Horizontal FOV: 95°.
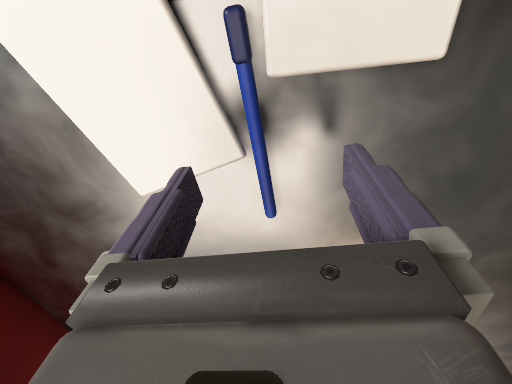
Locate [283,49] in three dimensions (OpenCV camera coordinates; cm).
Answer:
(1.7, -8.8, 14.5)

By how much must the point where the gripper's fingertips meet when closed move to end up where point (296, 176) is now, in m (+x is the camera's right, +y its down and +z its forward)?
(0.028, -0.002, 0.051)

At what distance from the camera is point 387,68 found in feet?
0.505

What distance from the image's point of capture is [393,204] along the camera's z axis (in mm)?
88

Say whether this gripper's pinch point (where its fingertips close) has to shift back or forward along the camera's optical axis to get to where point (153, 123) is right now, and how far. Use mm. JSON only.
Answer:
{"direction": "forward", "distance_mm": 20}

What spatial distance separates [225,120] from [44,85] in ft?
0.410

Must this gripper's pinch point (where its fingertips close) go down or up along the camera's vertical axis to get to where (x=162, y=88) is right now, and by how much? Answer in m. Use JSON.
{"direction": "up", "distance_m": 0.059}

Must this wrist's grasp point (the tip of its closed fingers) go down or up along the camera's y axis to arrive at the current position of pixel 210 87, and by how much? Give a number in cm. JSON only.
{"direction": "up", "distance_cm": 5.9}

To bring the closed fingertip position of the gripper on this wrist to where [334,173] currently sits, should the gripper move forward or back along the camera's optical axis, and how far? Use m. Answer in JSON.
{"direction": "forward", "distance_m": 0.047}

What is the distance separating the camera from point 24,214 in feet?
0.823

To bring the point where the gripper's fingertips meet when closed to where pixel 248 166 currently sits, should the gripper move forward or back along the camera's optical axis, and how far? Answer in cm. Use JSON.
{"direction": "forward", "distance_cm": 4.8}

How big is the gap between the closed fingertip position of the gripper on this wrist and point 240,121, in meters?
0.054

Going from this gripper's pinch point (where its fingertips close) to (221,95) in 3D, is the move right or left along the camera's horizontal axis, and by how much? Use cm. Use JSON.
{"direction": "left", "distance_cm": 3.2}

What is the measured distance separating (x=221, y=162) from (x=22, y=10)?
0.145 metres

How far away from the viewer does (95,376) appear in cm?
4.8

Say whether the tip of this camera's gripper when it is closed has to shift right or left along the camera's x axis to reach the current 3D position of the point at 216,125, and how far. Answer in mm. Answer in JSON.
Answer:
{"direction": "left", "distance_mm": 36}

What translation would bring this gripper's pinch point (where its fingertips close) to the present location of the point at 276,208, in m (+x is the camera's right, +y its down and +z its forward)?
(0.012, 0.027, 0.072)

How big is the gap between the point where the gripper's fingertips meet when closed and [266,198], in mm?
55

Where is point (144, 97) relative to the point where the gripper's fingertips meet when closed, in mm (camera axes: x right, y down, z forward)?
(-84, -54, 9)

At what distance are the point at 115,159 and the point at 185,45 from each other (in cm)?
10.9
